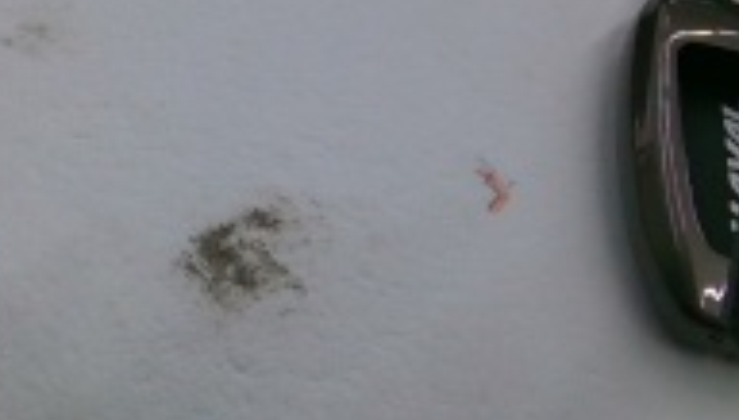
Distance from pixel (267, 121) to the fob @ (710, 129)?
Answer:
9.4 centimetres
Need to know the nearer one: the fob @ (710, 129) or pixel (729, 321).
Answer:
Pixel (729, 321)
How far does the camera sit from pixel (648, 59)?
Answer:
19.0 centimetres
